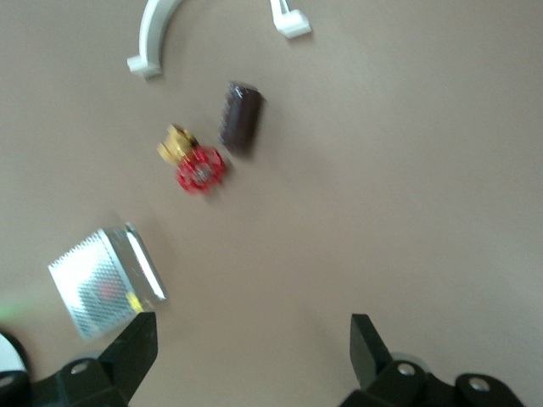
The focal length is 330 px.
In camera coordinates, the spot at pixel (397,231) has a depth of 30 centimeters.
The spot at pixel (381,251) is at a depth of 31 centimeters.
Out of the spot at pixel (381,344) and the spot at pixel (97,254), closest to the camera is the spot at pixel (381,344).
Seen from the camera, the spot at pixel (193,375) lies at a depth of 39 centimeters.
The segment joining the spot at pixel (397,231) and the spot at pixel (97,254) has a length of 33 centimeters.
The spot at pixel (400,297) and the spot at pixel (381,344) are 20 centimeters apart.
